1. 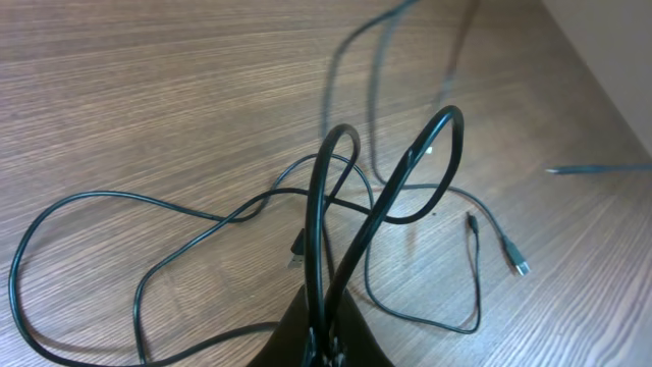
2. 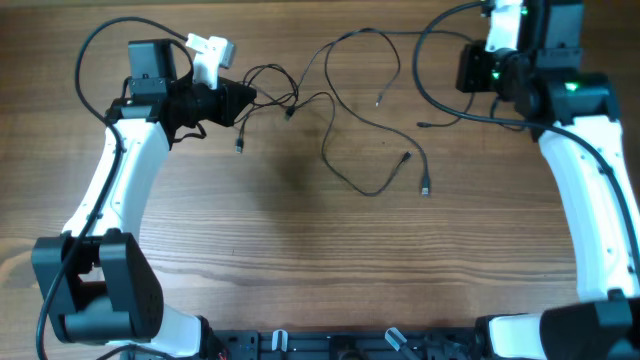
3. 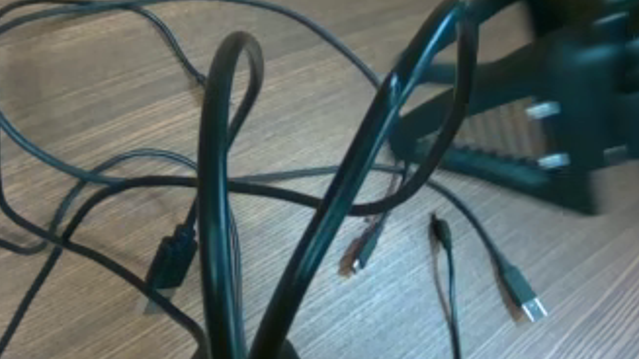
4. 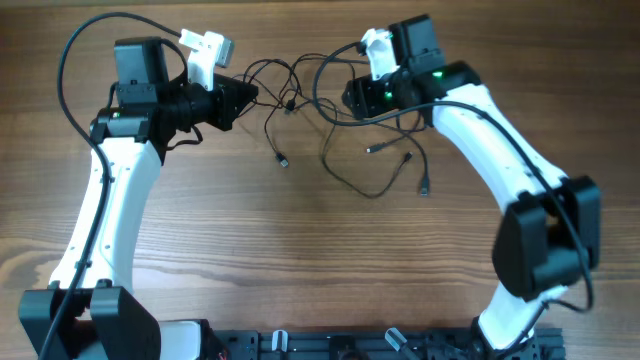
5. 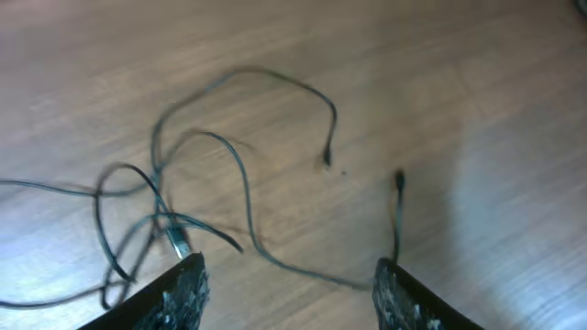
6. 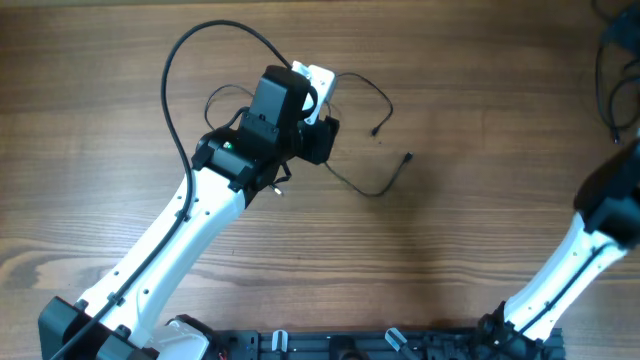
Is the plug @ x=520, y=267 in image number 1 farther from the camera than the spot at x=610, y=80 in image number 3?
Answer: yes
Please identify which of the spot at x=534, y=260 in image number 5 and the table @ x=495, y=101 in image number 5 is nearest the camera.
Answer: the spot at x=534, y=260 in image number 5
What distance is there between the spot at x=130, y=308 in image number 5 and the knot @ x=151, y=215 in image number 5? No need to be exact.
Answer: around 264 millimeters
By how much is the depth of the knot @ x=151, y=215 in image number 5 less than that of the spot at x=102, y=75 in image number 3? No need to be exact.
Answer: 68 millimeters
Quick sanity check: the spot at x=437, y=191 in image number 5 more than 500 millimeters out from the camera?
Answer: no
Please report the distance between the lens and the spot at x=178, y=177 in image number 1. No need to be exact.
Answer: around 266 millimeters
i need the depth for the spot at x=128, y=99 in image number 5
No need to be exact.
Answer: around 333 millimeters
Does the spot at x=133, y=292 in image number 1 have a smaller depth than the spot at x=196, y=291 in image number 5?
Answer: no
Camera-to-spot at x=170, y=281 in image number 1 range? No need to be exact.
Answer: around 236 millimeters
